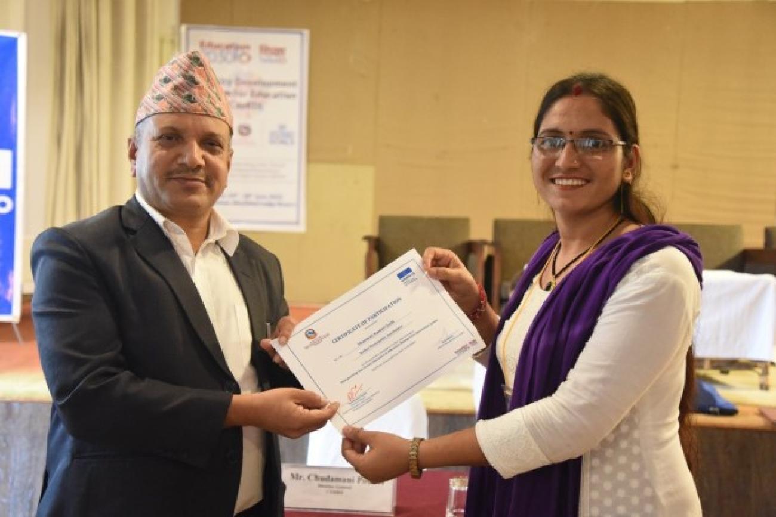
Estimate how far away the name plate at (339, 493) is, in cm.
170.7
